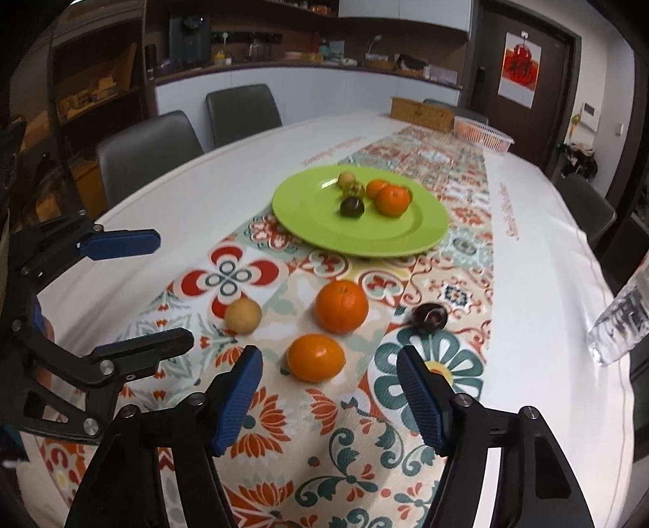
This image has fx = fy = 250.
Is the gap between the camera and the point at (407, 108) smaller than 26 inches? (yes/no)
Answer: no
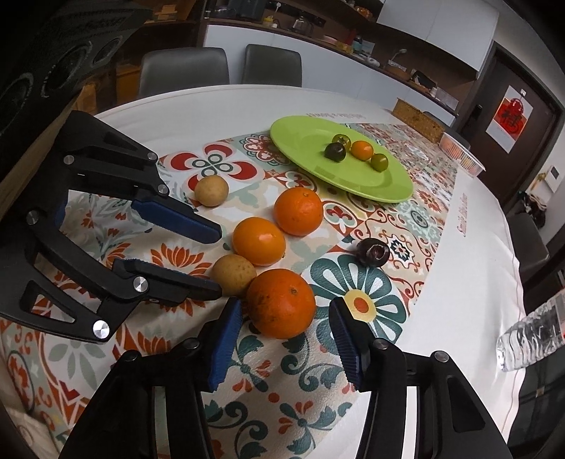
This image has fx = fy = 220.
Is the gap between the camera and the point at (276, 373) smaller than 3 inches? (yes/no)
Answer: no
